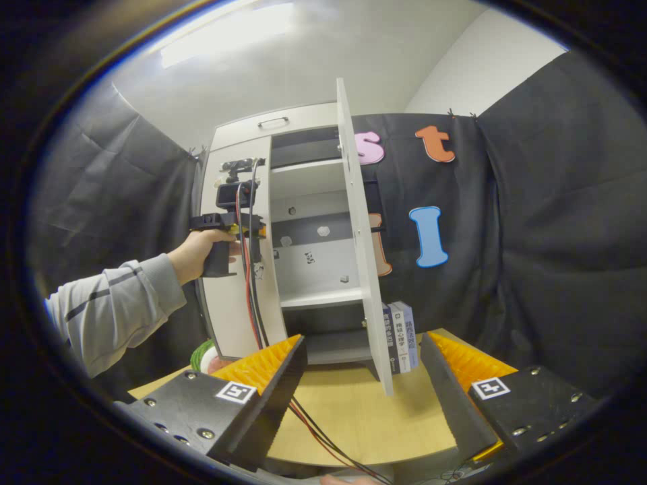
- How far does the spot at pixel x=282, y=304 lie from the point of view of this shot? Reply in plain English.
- The spot at pixel x=282, y=304 has a depth from the camera of 592 mm.
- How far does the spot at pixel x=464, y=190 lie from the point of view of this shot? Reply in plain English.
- The spot at pixel x=464, y=190 has a depth from the camera of 867 mm.
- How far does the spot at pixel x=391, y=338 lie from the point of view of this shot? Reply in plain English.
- The spot at pixel x=391, y=338 has a depth from the camera of 594 mm.
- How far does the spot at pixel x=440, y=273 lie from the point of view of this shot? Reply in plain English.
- The spot at pixel x=440, y=273 has a depth from the camera of 884 mm.
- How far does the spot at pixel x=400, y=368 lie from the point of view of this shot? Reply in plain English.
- The spot at pixel x=400, y=368 has a depth from the camera of 588 mm.
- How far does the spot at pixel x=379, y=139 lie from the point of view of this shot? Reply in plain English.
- The spot at pixel x=379, y=139 has a depth from the camera of 992 mm.
